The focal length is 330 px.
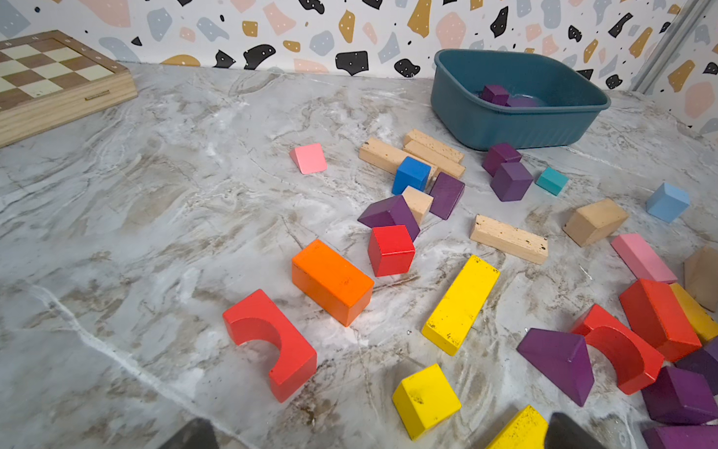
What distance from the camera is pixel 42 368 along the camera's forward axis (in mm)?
200

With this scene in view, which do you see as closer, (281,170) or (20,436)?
(20,436)

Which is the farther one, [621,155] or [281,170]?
[621,155]

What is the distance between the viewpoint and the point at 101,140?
1.113 ft

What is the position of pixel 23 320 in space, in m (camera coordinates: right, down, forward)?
(-0.208, 0.056, 0.217)

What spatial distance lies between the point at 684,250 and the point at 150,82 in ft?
2.142

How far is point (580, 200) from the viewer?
0.392m

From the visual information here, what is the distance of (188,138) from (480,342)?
338 millimetres

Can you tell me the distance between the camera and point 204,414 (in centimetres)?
19.2

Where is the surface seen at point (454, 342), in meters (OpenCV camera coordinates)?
(0.069, 0.079, 0.227)

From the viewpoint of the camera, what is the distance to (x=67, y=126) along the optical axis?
1.134 feet

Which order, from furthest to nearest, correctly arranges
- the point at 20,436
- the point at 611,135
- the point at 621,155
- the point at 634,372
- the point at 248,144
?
1. the point at 611,135
2. the point at 621,155
3. the point at 248,144
4. the point at 634,372
5. the point at 20,436

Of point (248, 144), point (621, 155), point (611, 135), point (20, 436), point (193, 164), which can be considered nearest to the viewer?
point (20, 436)

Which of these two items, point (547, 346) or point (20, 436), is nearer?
point (20, 436)

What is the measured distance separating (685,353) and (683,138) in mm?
517

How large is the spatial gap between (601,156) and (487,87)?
19.6 cm

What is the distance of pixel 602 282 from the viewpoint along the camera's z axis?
30.4 centimetres

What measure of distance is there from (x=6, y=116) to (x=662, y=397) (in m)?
0.568

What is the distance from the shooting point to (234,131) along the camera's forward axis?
37.9 cm

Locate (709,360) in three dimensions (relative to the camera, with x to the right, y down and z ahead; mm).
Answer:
(272, 98, 231)

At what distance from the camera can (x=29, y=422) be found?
18.2 cm

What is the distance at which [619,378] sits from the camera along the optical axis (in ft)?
0.773

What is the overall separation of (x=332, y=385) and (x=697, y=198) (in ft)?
1.847
